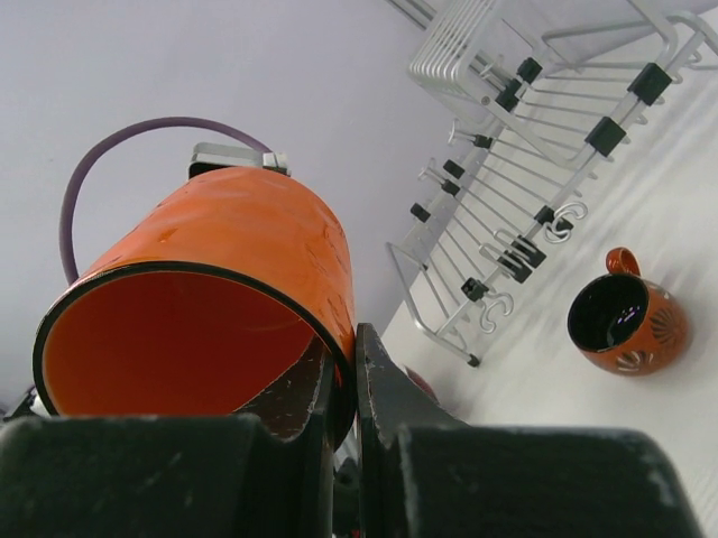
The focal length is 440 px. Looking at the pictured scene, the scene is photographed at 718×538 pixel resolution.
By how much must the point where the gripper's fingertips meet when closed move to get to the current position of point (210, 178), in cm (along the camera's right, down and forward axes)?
(-4.8, -5.3, 0.2)

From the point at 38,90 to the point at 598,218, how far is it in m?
0.846

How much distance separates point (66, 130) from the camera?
0.714 metres

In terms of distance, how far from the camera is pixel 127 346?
0.463 feet

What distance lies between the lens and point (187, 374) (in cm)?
15.6

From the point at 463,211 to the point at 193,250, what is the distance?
29.31 inches

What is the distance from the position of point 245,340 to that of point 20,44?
802 millimetres

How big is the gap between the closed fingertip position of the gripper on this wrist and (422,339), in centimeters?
57.6

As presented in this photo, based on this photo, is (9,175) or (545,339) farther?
(9,175)

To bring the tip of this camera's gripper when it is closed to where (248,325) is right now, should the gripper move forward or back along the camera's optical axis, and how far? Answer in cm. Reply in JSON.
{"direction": "forward", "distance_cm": 2.7}

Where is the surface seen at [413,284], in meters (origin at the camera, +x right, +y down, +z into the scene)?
(0.109, 0.023, 0.881)

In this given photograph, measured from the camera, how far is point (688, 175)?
42.7 cm

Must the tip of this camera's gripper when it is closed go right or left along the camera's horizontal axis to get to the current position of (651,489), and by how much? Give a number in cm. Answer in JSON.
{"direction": "right", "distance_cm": 2.5}

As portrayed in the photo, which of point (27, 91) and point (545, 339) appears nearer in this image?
point (545, 339)

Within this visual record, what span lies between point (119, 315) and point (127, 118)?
0.724m

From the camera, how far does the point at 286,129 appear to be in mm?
795

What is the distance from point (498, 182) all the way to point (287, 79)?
1.357ft

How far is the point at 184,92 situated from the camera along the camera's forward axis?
2.444 ft

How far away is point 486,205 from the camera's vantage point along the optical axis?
0.720m

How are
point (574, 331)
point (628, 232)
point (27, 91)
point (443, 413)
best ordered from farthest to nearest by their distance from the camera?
point (27, 91), point (628, 232), point (574, 331), point (443, 413)

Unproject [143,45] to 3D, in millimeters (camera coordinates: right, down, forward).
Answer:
(-358, -377, 720)

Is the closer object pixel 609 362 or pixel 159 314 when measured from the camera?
pixel 159 314

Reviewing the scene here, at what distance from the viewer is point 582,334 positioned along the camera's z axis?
1.243 ft

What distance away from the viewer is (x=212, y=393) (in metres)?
0.157

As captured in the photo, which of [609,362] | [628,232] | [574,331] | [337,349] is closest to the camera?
[337,349]

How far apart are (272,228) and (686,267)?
40.2cm

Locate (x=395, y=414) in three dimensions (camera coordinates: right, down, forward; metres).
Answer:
(0.006, 0.025, 0.076)
